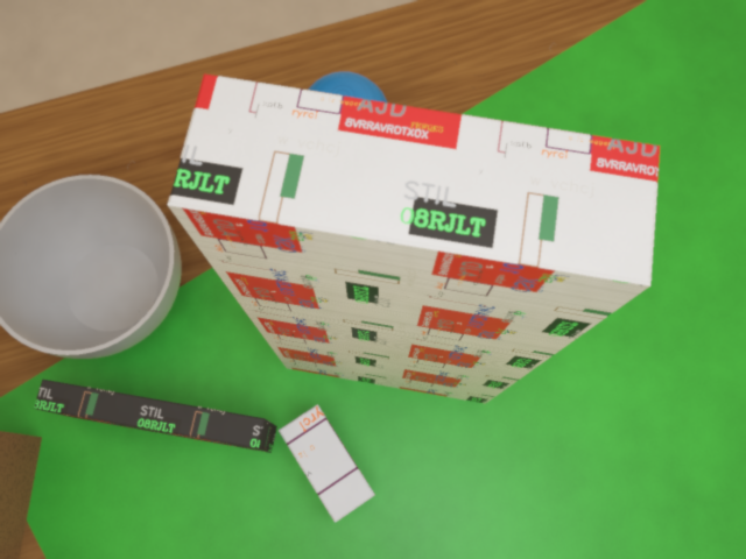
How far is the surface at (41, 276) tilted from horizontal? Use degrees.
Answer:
About 53 deg.
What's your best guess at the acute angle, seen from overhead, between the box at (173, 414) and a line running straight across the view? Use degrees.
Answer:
About 10 deg.
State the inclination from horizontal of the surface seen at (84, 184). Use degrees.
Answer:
About 87 deg.
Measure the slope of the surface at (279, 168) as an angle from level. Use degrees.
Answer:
About 0 deg.
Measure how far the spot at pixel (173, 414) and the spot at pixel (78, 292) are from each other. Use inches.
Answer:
About 5 inches.
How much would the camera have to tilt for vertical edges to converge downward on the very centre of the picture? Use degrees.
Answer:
About 16 deg.
